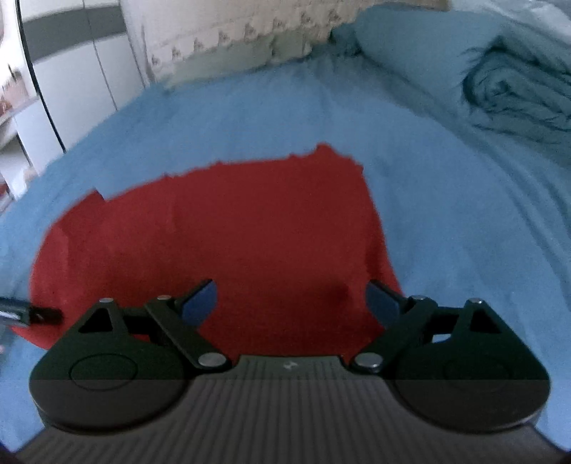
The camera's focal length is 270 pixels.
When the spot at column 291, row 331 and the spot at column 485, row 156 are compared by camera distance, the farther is the spot at column 485, row 156.
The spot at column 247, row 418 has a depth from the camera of 4.0 centimetres.
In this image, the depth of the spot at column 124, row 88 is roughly 123.4 centimetres.
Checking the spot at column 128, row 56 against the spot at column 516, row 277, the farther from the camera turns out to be the spot at column 128, row 56.
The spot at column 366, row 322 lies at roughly 14.2 centimetres from the camera.
